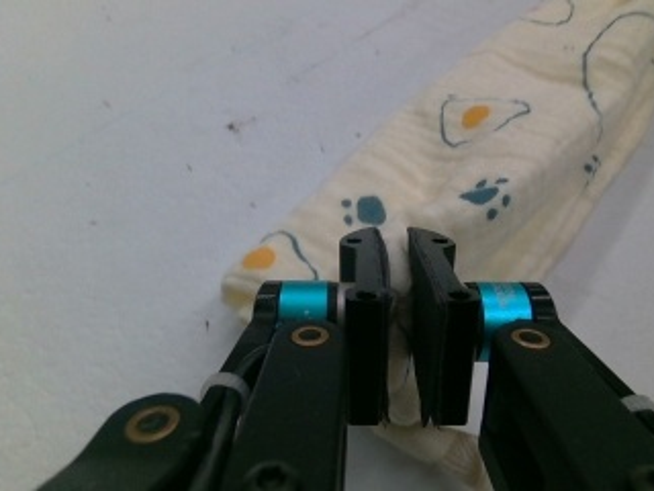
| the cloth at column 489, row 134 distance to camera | 15 centimeters |
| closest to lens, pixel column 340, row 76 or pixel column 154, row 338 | pixel column 154, row 338 |
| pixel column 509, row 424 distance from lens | 7 centimeters |
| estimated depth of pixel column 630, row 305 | 14 centimeters |
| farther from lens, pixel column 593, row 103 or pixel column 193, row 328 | pixel column 593, row 103 |
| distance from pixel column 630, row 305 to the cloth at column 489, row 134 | 7 centimeters |
